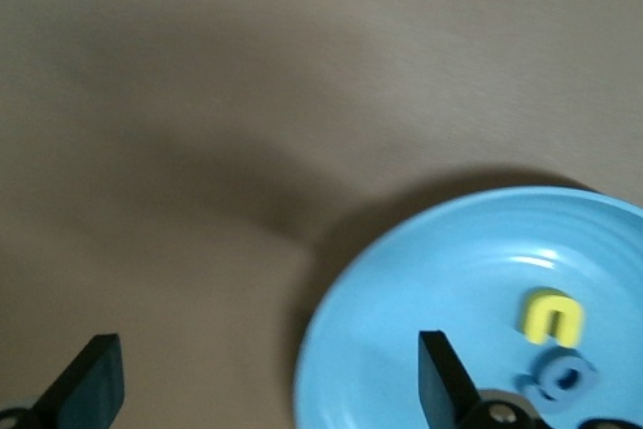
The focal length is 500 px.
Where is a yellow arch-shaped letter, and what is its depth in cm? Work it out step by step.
Position in the image: (554, 315)
Edges: (524, 313), (582, 322)
Apparent size = sqrt((582 - 524)^2 + (322 - 313)^2) = 59 px
Physical size: about 2.6 cm
Depth = focal length * physical size / apparent size = 500 * 2.6 / 59 = 22.0 cm
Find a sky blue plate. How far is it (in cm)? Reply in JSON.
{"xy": [455, 271], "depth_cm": 22.7}
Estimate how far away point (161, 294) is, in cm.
24.1
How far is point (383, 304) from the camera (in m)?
0.23
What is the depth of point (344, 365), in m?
0.23
